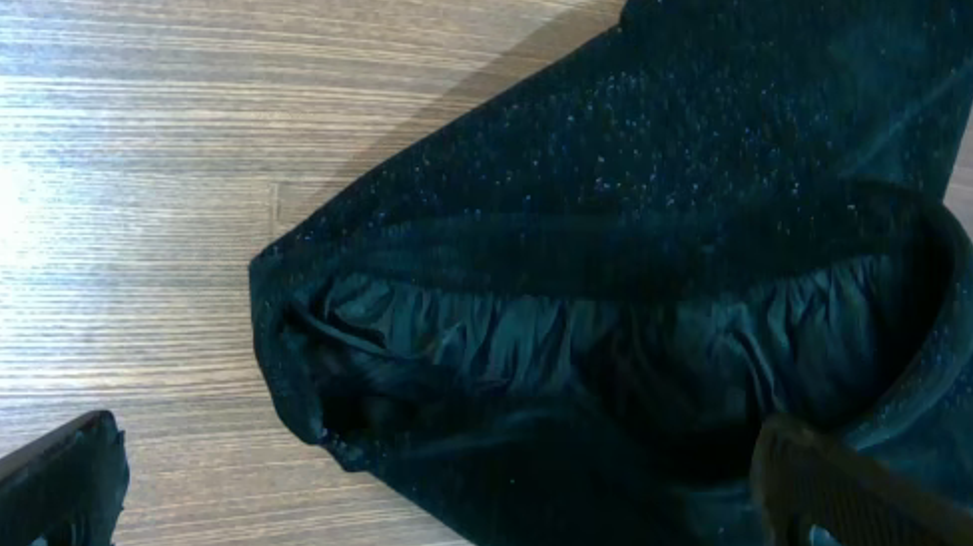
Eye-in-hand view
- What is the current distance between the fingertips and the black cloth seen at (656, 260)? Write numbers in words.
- twenty-five centimetres
